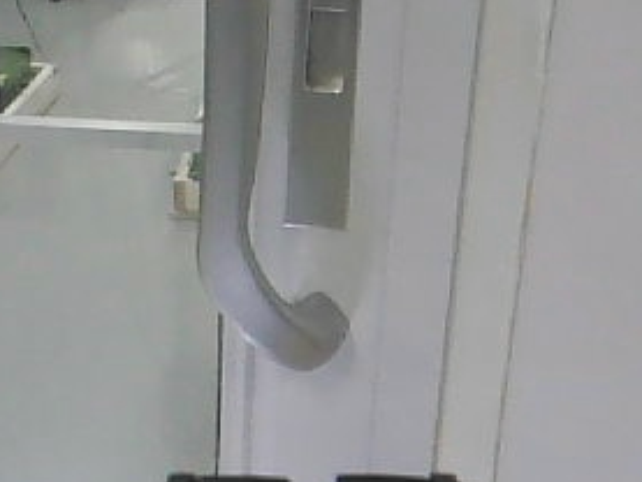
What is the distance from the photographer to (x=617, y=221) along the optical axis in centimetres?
52.9

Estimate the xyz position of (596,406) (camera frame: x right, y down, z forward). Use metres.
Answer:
(0.134, 0.081, 0.559)

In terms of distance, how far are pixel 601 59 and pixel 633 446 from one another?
0.192 m

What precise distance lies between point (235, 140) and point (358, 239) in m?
0.089

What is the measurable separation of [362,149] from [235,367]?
4.68 inches

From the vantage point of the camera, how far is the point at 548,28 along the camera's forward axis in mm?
500

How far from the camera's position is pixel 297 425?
0.540m

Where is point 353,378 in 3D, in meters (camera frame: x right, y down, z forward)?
(0.016, 0.066, 0.540)

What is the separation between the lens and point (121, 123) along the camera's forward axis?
58.7cm

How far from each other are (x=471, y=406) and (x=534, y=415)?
0.030 m

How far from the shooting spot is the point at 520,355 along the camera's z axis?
0.552 meters

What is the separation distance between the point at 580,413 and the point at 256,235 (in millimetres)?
185

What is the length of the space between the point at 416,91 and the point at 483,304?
4.36 inches

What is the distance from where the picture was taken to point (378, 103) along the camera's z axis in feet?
1.640

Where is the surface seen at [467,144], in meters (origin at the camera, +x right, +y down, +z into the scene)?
(0.065, -0.042, 0.513)

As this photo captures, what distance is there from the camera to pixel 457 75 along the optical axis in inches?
19.63

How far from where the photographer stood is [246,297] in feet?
1.565

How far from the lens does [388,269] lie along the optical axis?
0.527 meters
